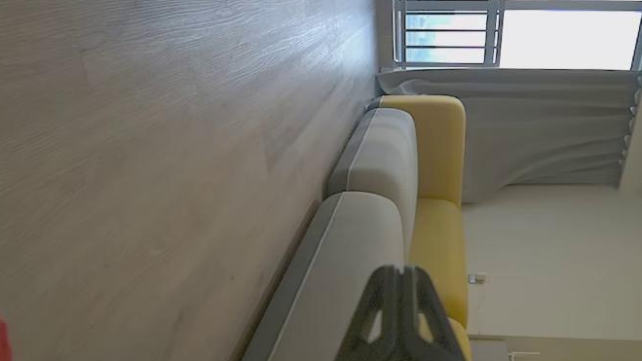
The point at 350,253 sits 1.51 metres from the camera.
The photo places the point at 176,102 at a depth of 0.99 metres.
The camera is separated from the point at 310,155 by 1.92 metres.
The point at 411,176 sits 2.44 metres from the camera.
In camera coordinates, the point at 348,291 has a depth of 1.32 metres.
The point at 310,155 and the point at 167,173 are 1.00 metres apart.
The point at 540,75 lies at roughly 3.69 metres from the camera.
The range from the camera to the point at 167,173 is 0.95 metres.
